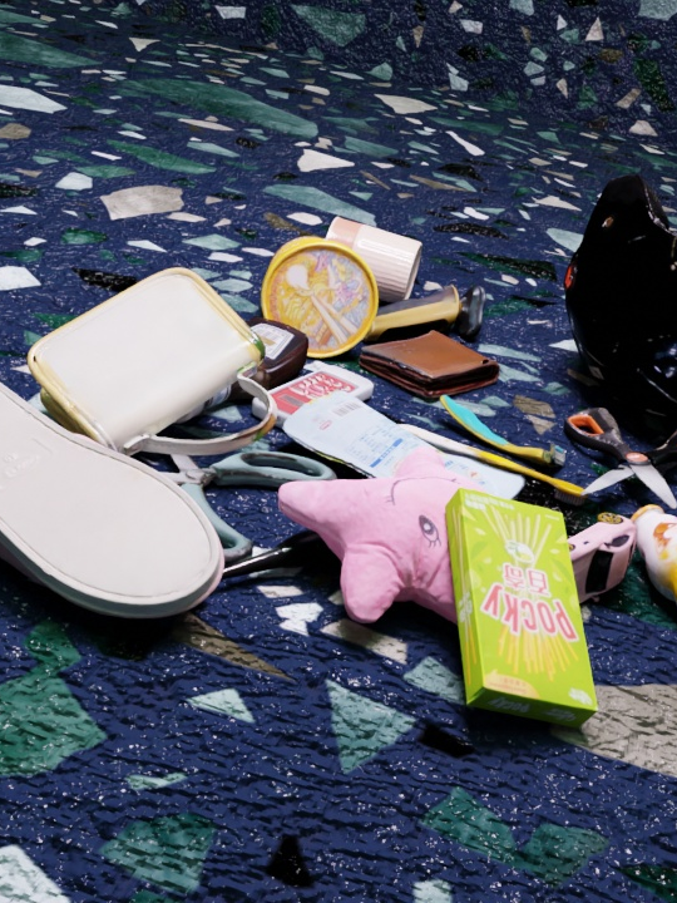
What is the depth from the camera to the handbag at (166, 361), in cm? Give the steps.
Edge pixels: (27, 355), (264, 355)
Actual size across the line of sight ≈ 19.1 cm
Size in pixels = 264 - 27 = 237 px
Focal length ≈ 1150 px
Depth = focal length × actual size / size in pixels = 1150 × 19.1 / 237 = 92.7 cm
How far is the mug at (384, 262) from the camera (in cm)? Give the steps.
Edge pixels: (325, 237), (419, 266)
Actual size across the line of sight ≈ 11.8 cm
Size in pixels = √((419 - 325)² + (266 - 237)²) = 98 px
Depth = focal length × actual size / size in pixels = 1150 × 11.8 / 98 = 138.5 cm
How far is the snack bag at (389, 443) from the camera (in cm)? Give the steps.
Edge pixels: (309, 402), (508, 498)
Actual size across the line of sight ≈ 18.7 cm
Size in pixels = √((508 - 309)² + (498 - 402)²) = 221 px
Depth = focal length × actual size / size in pixels = 1150 × 18.7 / 221 = 97.3 cm
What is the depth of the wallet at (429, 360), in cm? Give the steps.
Edge pixels: (359, 356), (499, 372)
Actual size across the line of sight ≈ 14.6 cm
Size in pixels = √((499 - 359)² + (372 - 356)²) = 141 px
Depth = focal length × actual size / size in pixels = 1150 × 14.6 / 141 = 119.1 cm
